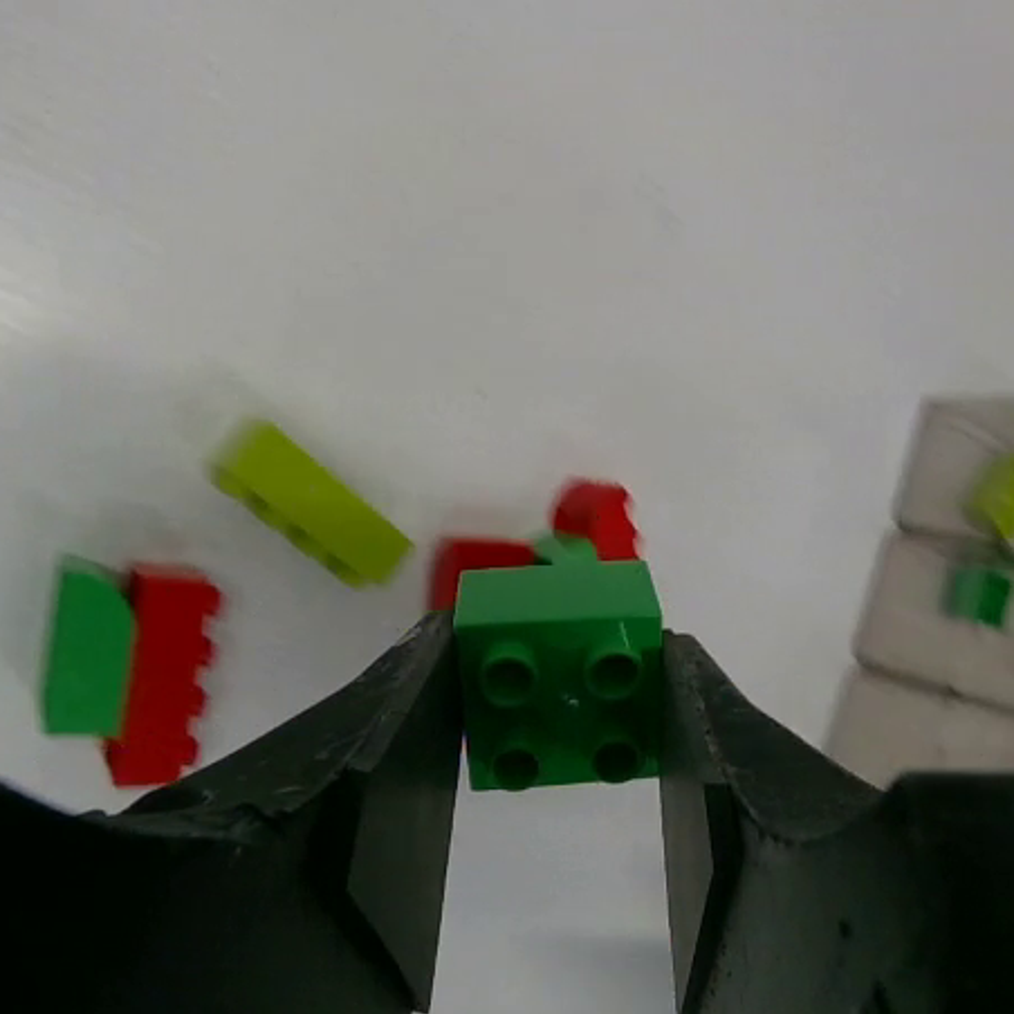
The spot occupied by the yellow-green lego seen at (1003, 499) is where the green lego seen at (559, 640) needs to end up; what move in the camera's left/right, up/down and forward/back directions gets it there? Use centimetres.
24.2cm right, then 4.2cm up, then 37.5cm forward
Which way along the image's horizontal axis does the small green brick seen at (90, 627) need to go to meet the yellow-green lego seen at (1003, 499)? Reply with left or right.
right
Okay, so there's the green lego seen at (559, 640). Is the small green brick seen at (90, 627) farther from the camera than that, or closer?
farther
